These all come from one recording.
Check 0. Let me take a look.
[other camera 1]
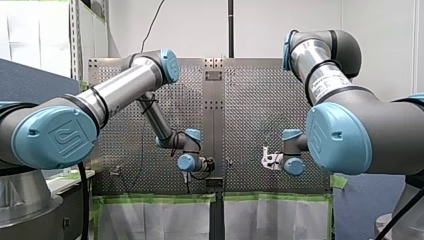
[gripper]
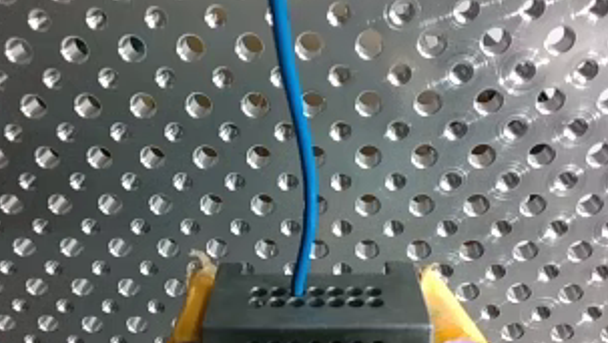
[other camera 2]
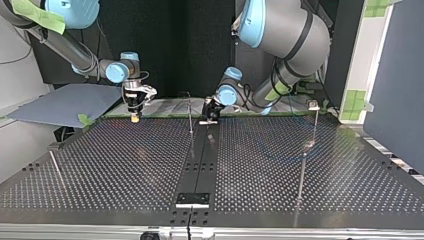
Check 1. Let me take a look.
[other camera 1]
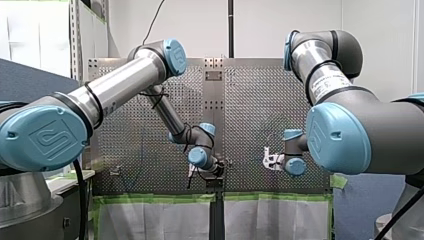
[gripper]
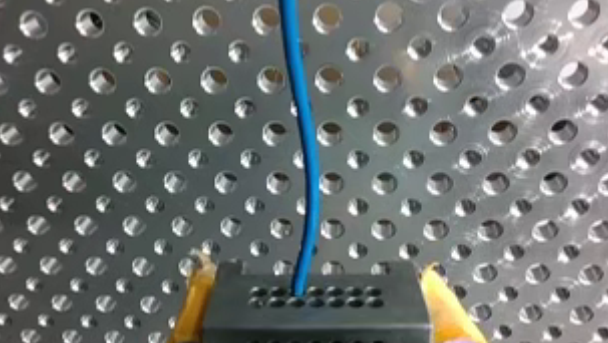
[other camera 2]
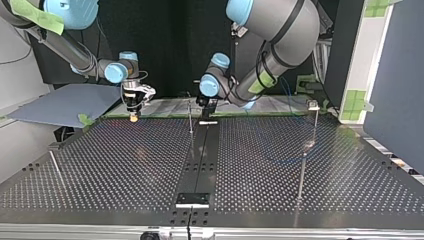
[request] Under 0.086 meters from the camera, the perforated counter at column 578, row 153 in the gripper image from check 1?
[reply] No.
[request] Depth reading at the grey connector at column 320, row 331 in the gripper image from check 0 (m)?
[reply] 0.105 meters.
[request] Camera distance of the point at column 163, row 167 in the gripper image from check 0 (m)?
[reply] 0.228 meters.
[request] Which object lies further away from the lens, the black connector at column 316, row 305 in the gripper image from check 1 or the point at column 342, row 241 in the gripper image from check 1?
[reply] The point at column 342, row 241 in the gripper image from check 1.
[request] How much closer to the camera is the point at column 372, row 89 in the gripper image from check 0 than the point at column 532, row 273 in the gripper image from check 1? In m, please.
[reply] 0.032 meters.
